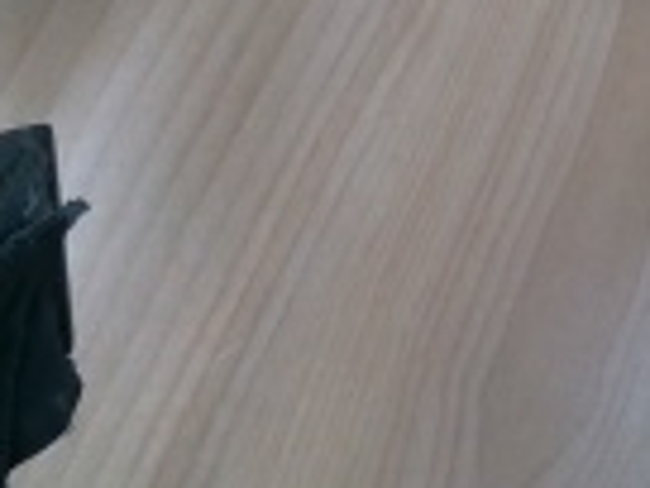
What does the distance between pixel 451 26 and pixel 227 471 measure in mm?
103

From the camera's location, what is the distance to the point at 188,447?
187mm

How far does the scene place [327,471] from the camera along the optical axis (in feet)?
0.623

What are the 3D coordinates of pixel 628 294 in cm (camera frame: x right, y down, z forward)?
(6.3, 1.0, 21.2)

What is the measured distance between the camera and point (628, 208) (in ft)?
0.712

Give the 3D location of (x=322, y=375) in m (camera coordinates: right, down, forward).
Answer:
(0.000, 0.024, 0.195)

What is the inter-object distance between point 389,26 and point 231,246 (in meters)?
0.059

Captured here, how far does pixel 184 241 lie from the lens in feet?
0.643

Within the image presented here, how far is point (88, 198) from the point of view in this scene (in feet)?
0.639

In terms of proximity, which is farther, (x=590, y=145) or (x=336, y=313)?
(x=590, y=145)

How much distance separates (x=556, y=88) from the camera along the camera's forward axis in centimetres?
22.1

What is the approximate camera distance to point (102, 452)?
7.22 inches

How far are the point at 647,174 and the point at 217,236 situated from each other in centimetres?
9.4

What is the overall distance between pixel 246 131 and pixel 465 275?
0.052 metres

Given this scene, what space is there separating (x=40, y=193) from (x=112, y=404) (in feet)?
0.329

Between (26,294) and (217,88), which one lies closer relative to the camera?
(26,294)

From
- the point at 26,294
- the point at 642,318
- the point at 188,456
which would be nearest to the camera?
the point at 26,294

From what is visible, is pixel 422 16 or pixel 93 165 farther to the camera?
pixel 422 16

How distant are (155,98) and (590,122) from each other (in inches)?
3.63

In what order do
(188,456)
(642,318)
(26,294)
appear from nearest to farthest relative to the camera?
(26,294) → (188,456) → (642,318)

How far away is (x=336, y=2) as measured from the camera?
0.710 ft

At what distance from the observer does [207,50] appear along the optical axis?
0.680 ft

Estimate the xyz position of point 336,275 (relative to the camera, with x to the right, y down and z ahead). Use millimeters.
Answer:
(3, 6, 200)
